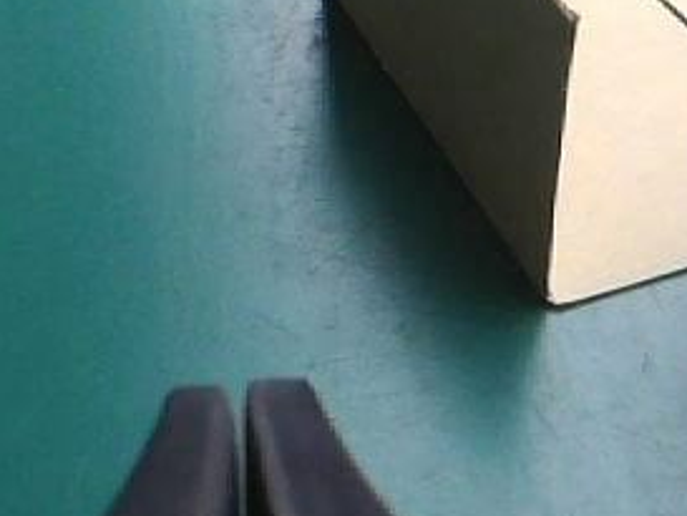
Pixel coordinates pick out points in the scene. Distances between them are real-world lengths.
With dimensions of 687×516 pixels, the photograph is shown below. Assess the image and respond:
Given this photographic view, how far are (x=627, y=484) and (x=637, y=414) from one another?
0.022 metres

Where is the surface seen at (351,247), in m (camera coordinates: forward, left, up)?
(0.369, -0.002, 0.003)

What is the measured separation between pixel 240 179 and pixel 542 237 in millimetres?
99

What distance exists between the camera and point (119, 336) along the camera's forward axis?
345 millimetres

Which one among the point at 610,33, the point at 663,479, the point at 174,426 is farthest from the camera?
the point at 610,33

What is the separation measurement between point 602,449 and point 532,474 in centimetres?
2.0

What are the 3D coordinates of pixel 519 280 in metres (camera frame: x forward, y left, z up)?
(0.360, -0.049, -0.006)

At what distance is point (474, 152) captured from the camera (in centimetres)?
37.2

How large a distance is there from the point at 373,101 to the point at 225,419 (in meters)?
0.315

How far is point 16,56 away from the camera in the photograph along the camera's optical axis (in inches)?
17.18

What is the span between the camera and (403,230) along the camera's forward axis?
37.4 centimetres

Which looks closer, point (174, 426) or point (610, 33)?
point (174, 426)

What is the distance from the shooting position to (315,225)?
376 mm

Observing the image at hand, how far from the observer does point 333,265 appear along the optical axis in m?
0.364

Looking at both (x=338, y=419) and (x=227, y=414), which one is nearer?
(x=227, y=414)

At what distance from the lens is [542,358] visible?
0.341 metres

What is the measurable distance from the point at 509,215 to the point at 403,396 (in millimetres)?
65

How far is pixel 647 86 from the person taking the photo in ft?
1.373

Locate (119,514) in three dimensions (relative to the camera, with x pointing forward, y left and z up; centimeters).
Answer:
(9.2, 1.6, -1.9)

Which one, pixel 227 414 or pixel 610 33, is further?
pixel 610 33

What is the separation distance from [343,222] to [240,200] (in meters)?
0.033

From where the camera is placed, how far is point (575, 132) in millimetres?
403

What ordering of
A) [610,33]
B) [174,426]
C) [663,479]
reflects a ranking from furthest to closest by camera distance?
1. [610,33]
2. [663,479]
3. [174,426]
